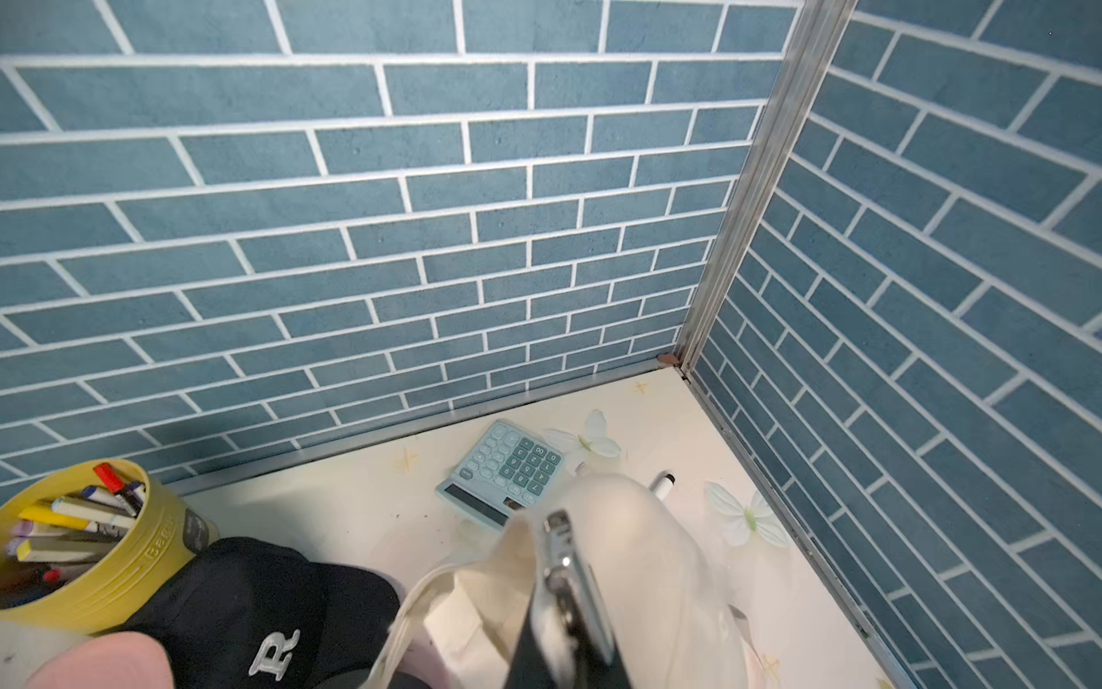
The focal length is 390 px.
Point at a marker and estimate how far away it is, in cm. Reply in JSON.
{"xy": [116, 518], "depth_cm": 36.1}
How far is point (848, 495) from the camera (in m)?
0.503
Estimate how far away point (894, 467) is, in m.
0.443
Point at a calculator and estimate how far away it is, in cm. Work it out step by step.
Pixel: (507, 472)
Endpoints: (469, 515), (537, 438)
Size in pixels = √((537 − 469)² + (515 − 438)²) = 103 px
True size ≈ 14.0 cm
Distance from the camera = focal length × true size / size in pixels = 390 × 14.0 / 103 = 53.0 cm
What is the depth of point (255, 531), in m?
0.474
